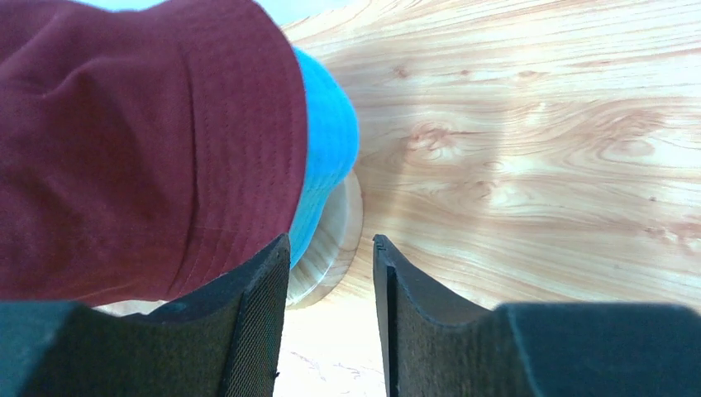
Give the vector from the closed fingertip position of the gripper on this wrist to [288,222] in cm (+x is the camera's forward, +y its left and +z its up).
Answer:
(1.6, 2.1, 0.8)

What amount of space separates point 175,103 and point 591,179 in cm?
21.8

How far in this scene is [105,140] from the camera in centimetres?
13.0

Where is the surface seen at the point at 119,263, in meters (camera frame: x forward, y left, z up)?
(0.142, 0.091, -0.027)

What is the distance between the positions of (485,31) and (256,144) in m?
0.208

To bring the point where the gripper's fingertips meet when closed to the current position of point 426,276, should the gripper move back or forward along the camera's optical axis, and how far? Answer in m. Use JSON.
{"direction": "back", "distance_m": 0.051}

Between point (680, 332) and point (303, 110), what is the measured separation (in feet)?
0.482

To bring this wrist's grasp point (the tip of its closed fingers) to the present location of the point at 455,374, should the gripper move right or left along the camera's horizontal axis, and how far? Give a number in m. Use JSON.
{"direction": "right", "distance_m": 0.021}

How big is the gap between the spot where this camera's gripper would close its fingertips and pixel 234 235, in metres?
0.046

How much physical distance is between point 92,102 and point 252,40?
0.235 ft

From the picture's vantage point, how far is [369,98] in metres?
0.317

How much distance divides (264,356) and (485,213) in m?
0.179

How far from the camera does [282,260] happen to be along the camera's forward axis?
123 millimetres

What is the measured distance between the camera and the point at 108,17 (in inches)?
5.71

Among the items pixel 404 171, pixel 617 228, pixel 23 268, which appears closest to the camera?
pixel 23 268

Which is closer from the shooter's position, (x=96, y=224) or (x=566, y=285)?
(x=96, y=224)

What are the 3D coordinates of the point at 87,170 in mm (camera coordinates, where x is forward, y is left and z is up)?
(127, 94, 9)

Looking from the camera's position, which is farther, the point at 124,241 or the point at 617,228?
the point at 617,228

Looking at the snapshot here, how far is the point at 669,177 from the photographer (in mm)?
181

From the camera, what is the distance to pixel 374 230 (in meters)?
0.278

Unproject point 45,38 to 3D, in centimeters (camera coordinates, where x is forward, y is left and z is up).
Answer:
(13.1, 11.2, 5.9)

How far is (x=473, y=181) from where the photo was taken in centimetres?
24.1

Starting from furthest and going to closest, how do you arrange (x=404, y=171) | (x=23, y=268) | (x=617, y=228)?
(x=404, y=171), (x=617, y=228), (x=23, y=268)

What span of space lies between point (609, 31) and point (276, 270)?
244 mm

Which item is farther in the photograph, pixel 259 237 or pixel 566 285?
pixel 566 285

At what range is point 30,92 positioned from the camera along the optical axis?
11.8cm

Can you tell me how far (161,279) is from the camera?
159 mm
